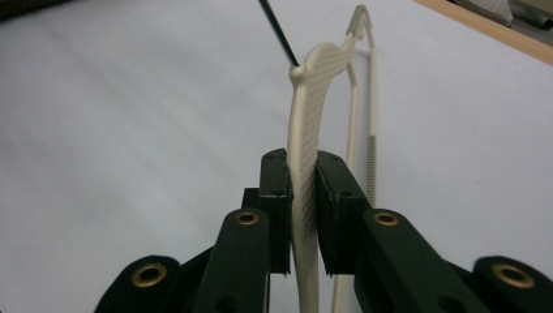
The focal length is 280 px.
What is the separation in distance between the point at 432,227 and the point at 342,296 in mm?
78

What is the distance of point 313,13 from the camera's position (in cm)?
33.6

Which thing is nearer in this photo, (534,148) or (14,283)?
(14,283)

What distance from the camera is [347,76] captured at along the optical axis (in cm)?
27.5

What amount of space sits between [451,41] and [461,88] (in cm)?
8.4

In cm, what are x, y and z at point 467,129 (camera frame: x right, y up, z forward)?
(16.8, 2.3, 24.8)

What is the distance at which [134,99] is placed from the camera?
0.769 ft

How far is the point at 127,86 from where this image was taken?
0.794 ft

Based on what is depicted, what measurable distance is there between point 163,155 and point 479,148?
0.255 m

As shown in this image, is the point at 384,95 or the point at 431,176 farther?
the point at 384,95

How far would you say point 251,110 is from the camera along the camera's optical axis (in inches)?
9.40

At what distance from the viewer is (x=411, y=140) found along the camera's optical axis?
0.235 metres

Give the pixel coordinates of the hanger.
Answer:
[313,98]

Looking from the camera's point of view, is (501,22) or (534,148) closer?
(534,148)

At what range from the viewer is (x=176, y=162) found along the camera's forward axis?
0.667 feet

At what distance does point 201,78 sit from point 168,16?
0.356 ft

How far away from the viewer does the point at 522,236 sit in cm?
19.4

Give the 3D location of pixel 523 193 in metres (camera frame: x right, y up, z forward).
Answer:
(0.188, -0.028, 0.214)
